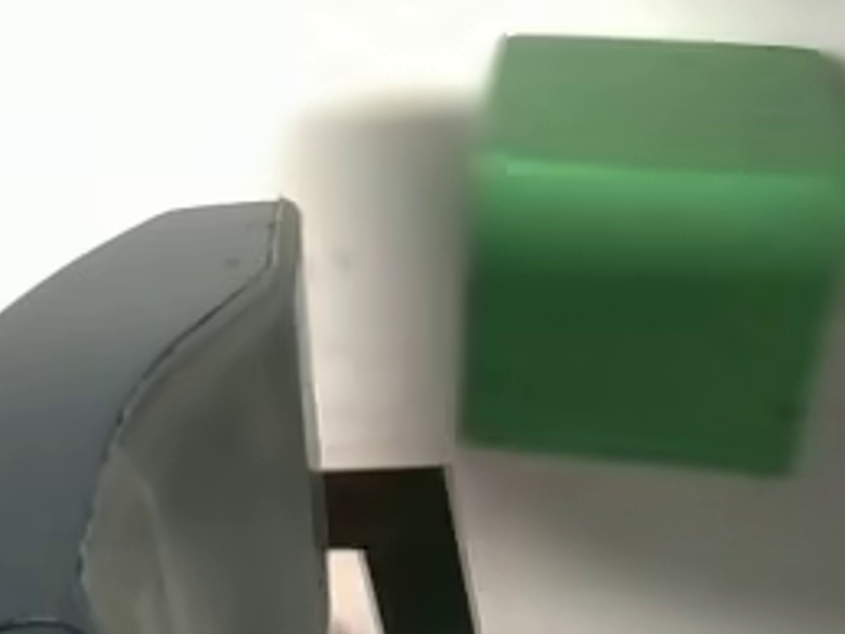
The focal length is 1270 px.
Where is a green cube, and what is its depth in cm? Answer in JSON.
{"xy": [664, 186], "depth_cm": 13.7}
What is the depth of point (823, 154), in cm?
13.8
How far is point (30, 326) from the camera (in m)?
0.101
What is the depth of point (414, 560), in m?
0.225
